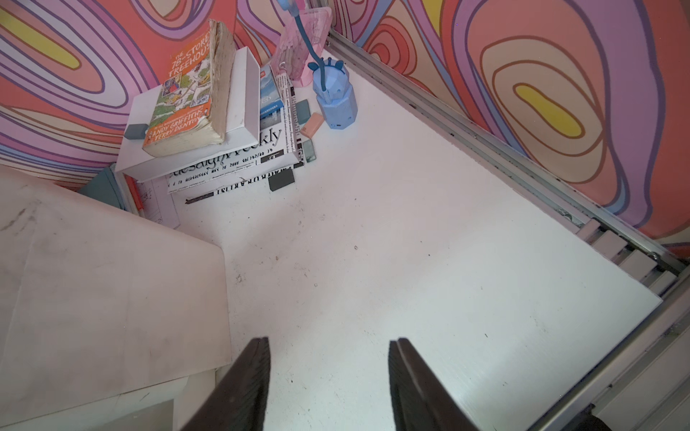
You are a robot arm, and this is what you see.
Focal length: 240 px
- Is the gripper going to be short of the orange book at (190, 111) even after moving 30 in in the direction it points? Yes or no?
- no
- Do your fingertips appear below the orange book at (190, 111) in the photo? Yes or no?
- Yes.
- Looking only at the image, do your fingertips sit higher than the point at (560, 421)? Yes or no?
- Yes.
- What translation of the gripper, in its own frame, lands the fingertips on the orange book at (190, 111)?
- Using the gripper's own axes, the move from the fingertips to the orange book at (190, 111) is 0.214 m to the left, 0.057 m up and 0.318 m forward.
